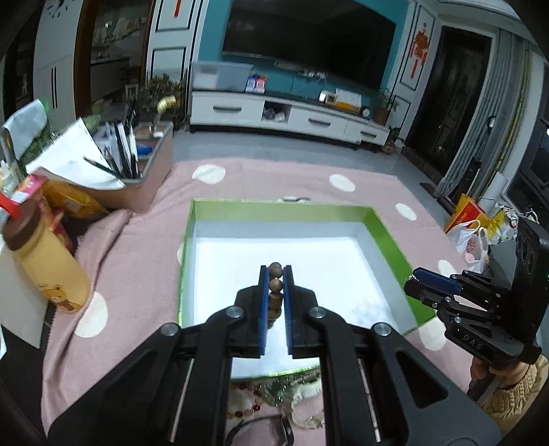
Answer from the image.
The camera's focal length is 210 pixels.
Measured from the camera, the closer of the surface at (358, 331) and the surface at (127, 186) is the surface at (358, 331).
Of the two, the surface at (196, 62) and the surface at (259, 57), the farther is the surface at (259, 57).
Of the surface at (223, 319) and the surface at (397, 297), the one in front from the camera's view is the surface at (223, 319).
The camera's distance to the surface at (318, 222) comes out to 32.2cm.
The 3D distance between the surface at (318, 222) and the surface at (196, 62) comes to 162.8cm.
